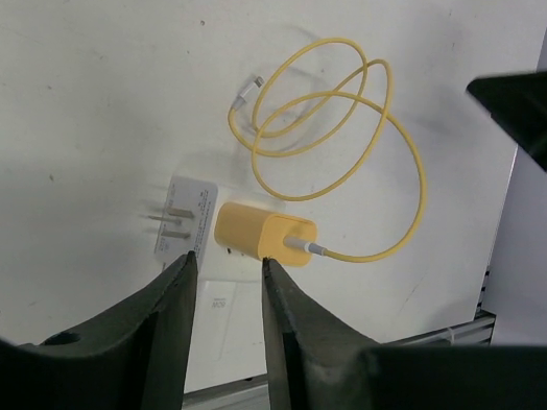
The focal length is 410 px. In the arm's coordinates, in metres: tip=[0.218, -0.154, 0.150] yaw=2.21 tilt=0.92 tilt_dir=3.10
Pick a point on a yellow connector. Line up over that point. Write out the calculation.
Yellow connector: pixel (257, 232)
Going straight down, the gripper lands at: (93, 206)
Error right in the picture ~ 0.052 m
Error up in the picture ~ -0.004 m
Picture right, in the arm's axes = (cos(yaw), sin(yaw)) = (cos(2.21), sin(2.21)) = (-0.597, 0.803)
Picture up, in the arm's axes = (-sin(yaw), cos(yaw)) = (-0.803, -0.597)
Move = error right * picture right + error up * picture up = 0.052 * (-0.597, 0.803) + (-0.004) * (-0.803, -0.597) = (-0.028, 0.044) m
Target = tip + move = (0.218, -0.154) + (-0.028, 0.044) = (0.190, -0.110) m
Distance to move = sqrt((-0.028)**2 + 0.044**2) = 0.052 m
Lined up before moving (within 0.02 m)? 0.052 >= 0.02, so no
